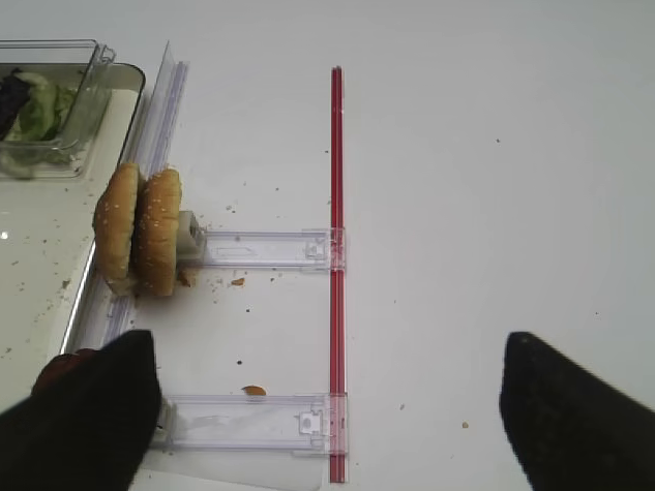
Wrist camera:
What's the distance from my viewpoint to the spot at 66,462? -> 8 centimetres
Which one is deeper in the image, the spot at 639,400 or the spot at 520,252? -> The spot at 520,252
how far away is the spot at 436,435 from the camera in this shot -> 34 centimetres
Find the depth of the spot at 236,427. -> 34 centimetres
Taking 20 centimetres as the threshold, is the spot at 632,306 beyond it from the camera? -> Yes
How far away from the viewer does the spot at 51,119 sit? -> 46 centimetres
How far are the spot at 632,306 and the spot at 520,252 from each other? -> 9 centimetres
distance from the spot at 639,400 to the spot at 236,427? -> 28 centimetres
